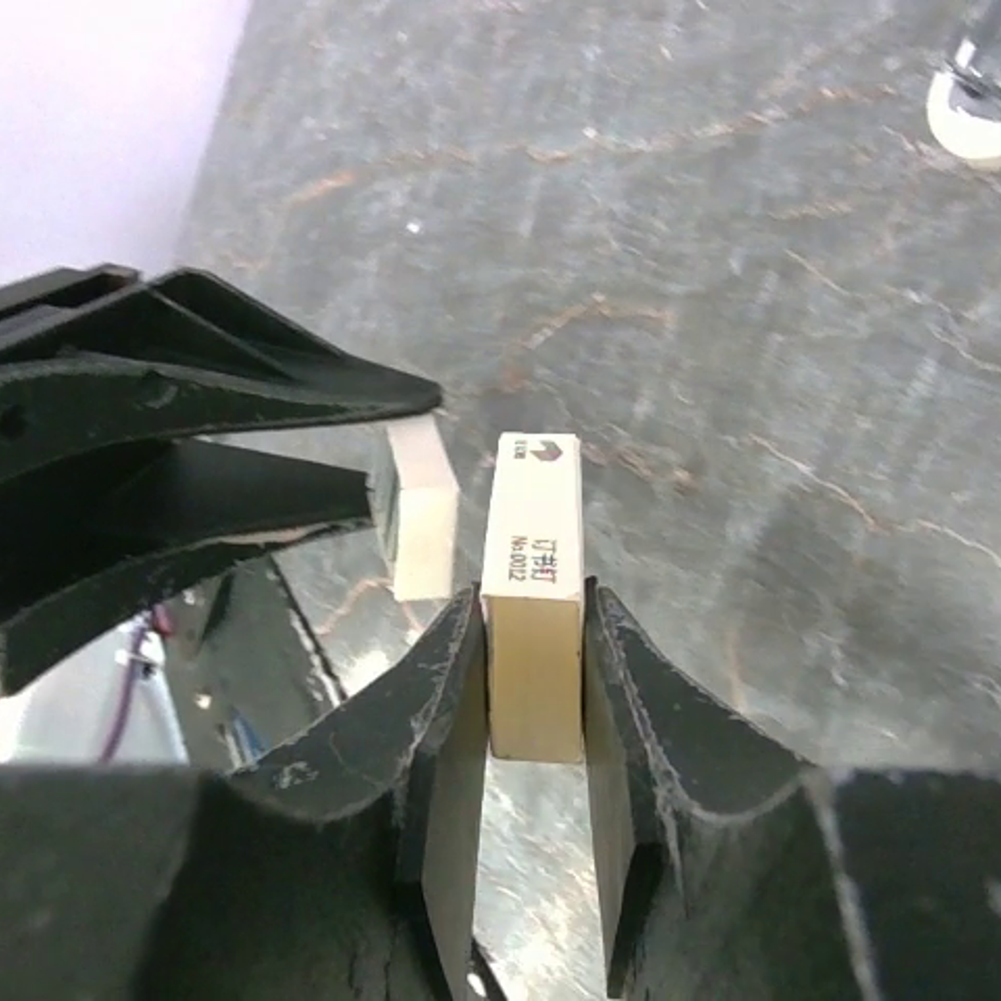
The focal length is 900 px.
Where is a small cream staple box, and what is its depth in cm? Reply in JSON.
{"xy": [532, 564], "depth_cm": 13.3}
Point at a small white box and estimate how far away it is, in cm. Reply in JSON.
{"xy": [416, 491], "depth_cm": 20.5}
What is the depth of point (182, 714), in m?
0.454
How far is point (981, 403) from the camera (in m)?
0.161
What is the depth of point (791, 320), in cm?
19.8
